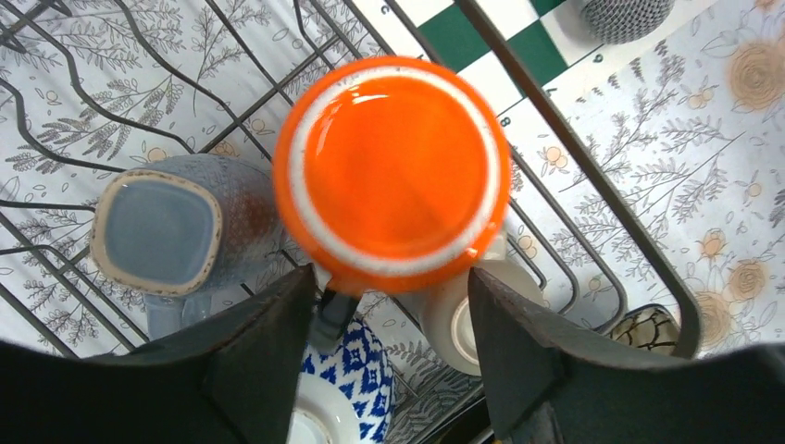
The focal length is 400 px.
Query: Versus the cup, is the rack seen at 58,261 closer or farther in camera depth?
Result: farther
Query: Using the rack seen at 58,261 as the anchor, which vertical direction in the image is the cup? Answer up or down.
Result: up
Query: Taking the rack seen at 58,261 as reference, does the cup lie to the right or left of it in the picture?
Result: right
